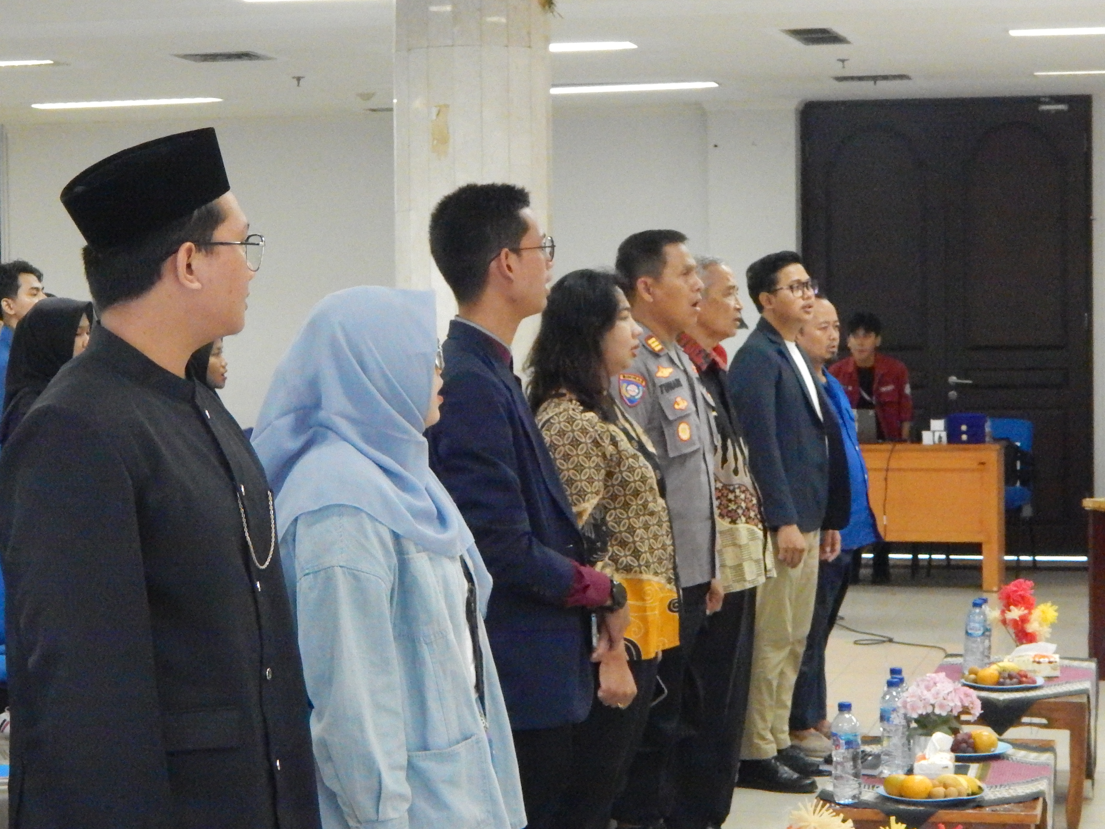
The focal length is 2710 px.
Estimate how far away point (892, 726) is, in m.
6.740
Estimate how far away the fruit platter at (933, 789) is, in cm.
647.9
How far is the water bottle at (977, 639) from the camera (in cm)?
849.7
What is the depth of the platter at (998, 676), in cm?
820.2
